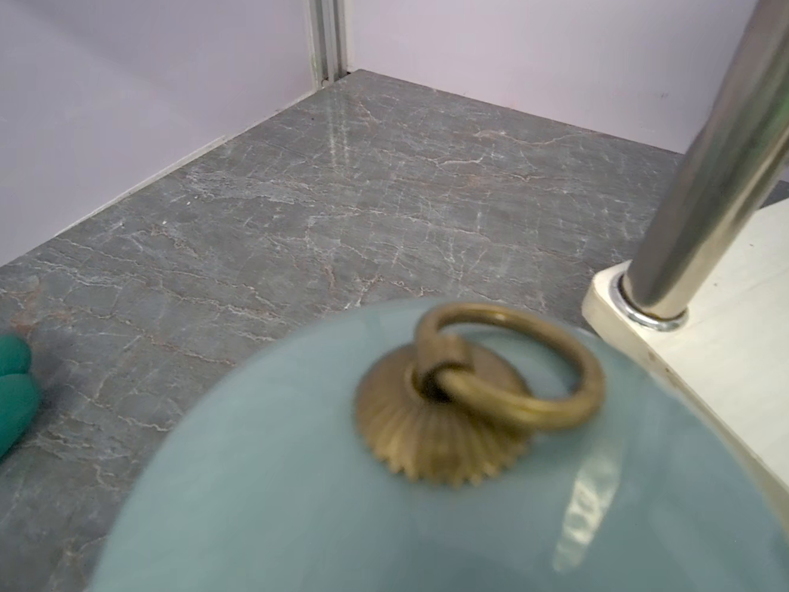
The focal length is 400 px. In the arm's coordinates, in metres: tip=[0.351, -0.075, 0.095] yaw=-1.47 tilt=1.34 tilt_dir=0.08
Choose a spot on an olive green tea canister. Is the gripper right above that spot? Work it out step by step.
Olive green tea canister: at (583, 493)
Spot straight below the gripper: (402, 583)
Error right in the picture ~ 0.022 m
Error up in the picture ~ -0.015 m (measured in the arm's xy plane; from this camera angle, the point appears above the landing spot)
Picture right, in the arm's axes = (cos(yaw), sin(yaw)) = (cos(-1.47), sin(-1.47)) = (0.101, -0.995)
Picture up, in the arm's axes = (-sin(yaw), cos(yaw)) = (0.995, 0.101)
Move = error right * picture right + error up * picture up = 0.022 * (0.101, -0.995) + (-0.015) * (0.995, 0.101) = (-0.013, -0.023) m
Target = tip + move = (0.351, -0.075) + (-0.013, -0.023) = (0.338, -0.098) m
Length of the move = sqrt((-0.013)**2 + (-0.023)**2) = 0.026 m
Lined up (within 0.02 m)? 0.026 >= 0.02, so no
